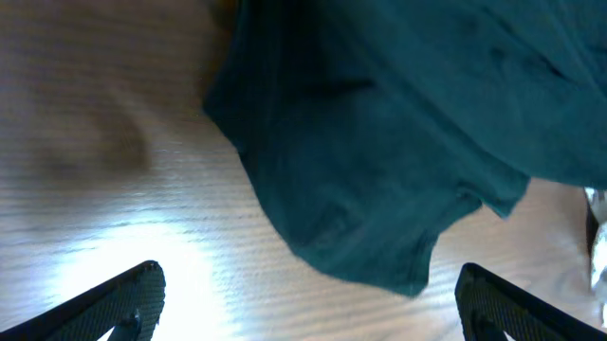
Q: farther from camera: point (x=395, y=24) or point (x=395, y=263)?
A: point (x=395, y=263)
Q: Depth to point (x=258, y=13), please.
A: ~136 mm
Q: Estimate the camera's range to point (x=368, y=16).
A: ~157 mm
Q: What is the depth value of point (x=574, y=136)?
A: ~253 mm
